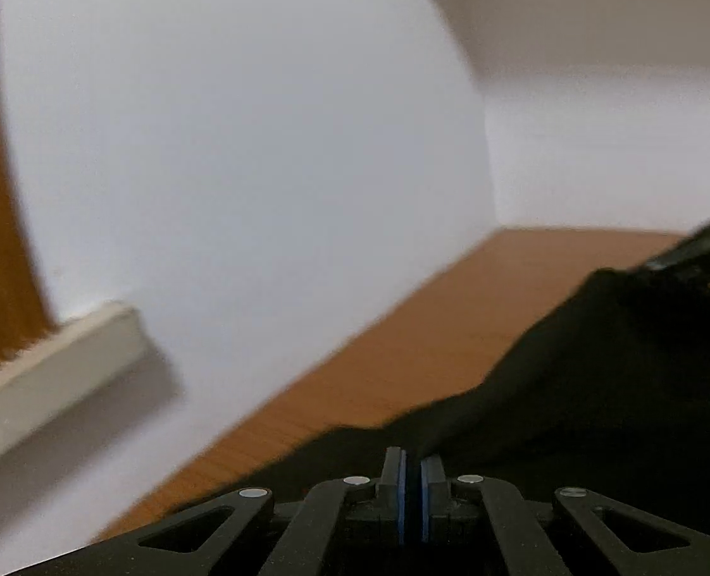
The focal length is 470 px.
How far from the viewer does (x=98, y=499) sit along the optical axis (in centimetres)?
22.1

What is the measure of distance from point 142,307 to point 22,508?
13.2cm

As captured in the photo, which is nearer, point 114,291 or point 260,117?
point 114,291

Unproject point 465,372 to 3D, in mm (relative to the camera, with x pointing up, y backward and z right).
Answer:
(-55, -305, 72)

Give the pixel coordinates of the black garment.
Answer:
(626, 418)

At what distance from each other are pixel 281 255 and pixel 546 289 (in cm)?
23.5

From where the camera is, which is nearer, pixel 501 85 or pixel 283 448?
pixel 283 448

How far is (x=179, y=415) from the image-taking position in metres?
0.270

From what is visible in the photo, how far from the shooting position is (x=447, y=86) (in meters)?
0.537

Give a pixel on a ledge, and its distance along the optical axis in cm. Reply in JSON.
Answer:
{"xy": [24, 374], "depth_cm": 16.7}

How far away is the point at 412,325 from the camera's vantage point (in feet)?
1.271

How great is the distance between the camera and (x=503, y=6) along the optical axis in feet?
1.736

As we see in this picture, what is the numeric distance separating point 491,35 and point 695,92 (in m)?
0.272

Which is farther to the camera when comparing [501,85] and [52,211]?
[501,85]

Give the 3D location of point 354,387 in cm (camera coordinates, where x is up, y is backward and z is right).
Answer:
(-6.6, -31.3, -0.1)

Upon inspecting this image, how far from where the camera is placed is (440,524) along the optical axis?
89 millimetres

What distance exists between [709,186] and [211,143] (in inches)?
22.21

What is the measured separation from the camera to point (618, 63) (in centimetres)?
48.7

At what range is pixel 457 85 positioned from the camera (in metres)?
0.559
